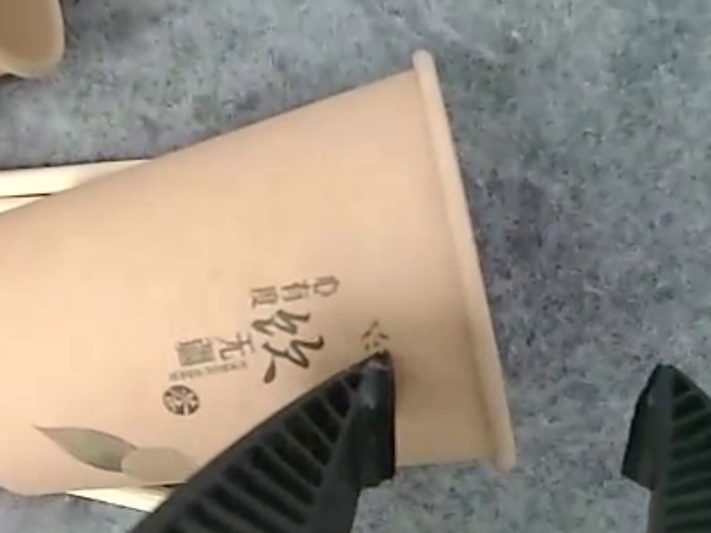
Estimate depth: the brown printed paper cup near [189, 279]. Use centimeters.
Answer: 13.5cm
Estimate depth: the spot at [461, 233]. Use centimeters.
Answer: 12.3cm
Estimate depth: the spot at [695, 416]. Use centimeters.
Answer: 11.2cm
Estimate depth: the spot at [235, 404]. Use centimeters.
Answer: 13.7cm
